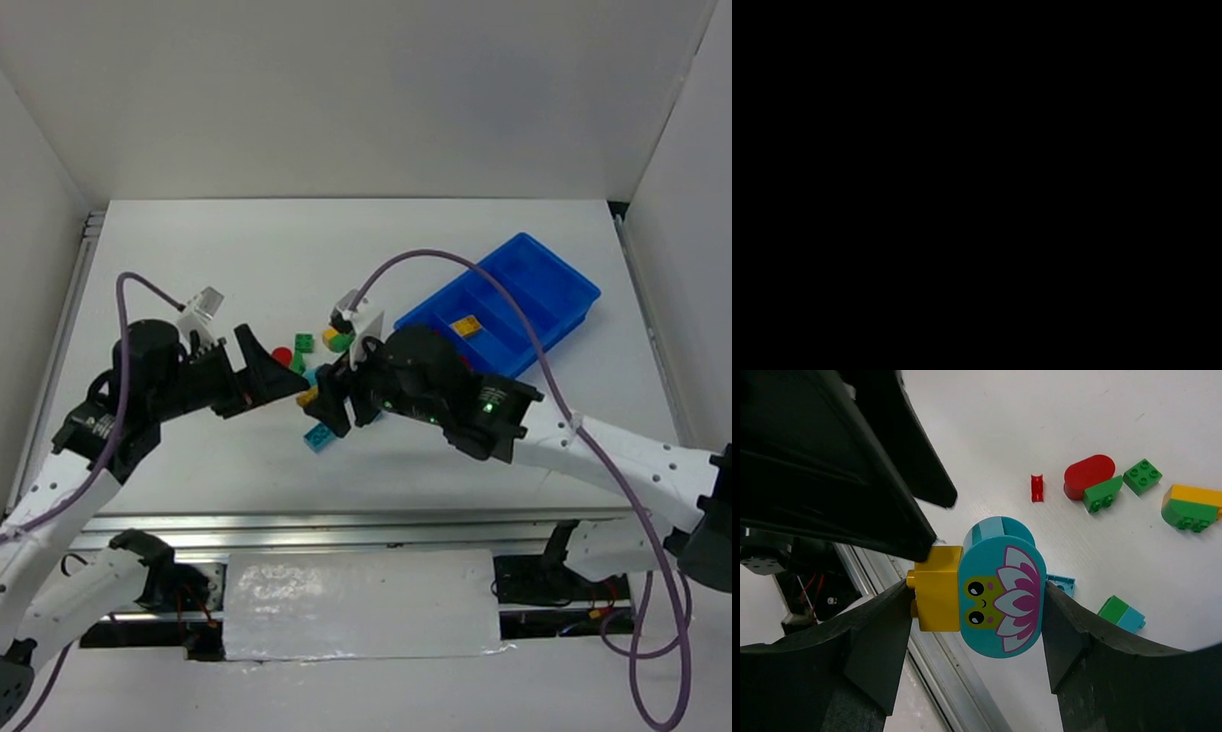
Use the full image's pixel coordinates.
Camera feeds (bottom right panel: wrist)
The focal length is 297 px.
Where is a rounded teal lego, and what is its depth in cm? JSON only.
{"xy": [1003, 597], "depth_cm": 12.9}
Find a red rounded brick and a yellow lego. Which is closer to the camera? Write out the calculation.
Red rounded brick: at (1088, 475), depth ≈ 36.5 cm
Yellow lego: at (937, 589), depth ≈ 12.9 cm
Comparison: 12.9 < 36.5
Answer: yellow lego
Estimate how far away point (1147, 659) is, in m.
0.047
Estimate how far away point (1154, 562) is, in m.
0.351
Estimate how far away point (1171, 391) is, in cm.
40.6
